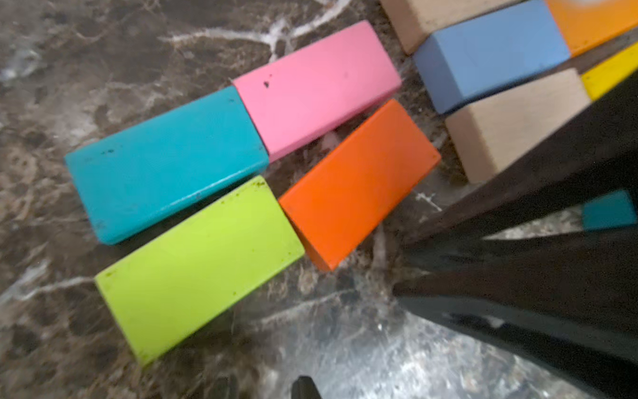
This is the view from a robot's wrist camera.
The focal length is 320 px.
In this picture, how far from the camera is the surface at (313, 164)?
=> 13.2 cm
Between the surface at (341, 276) and the surface at (313, 164), how far is it?
=> 4.4 cm
how far away is the surface at (498, 143) from the camera in this shot
=> 14.3 cm
From the camera's point of view, which is nearer: the surface at (364, 299) or the surface at (460, 305)?
=> the surface at (460, 305)
Compare the surface at (341, 276) with the surface at (199, 164): which one is closer to the camera?
=> the surface at (199, 164)
depth of the surface at (61, 397)
=> 8.6 cm
how far is the surface at (498, 143) from the surface at (61, 397) in real life
=> 18.1 cm
